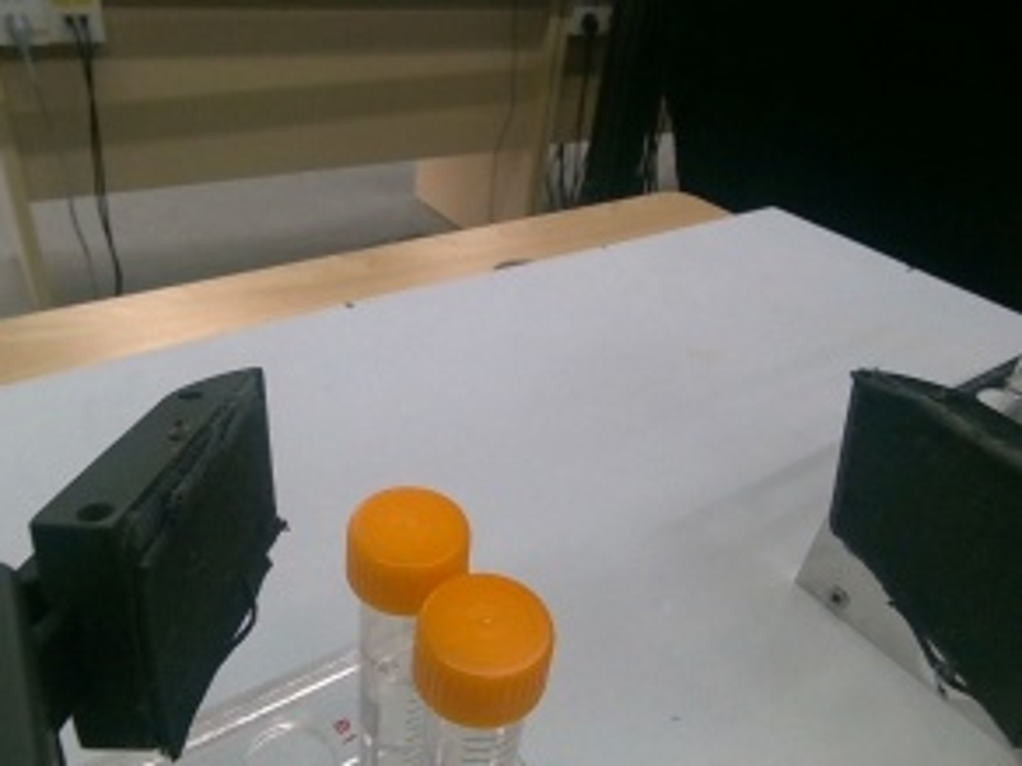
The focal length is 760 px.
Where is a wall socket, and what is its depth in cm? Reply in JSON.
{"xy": [47, 26], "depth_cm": 125.3}
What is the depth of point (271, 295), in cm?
48.3
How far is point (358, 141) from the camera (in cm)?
164.4
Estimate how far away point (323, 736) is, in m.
0.22
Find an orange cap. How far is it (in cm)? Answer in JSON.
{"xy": [484, 627], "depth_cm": 11.2}
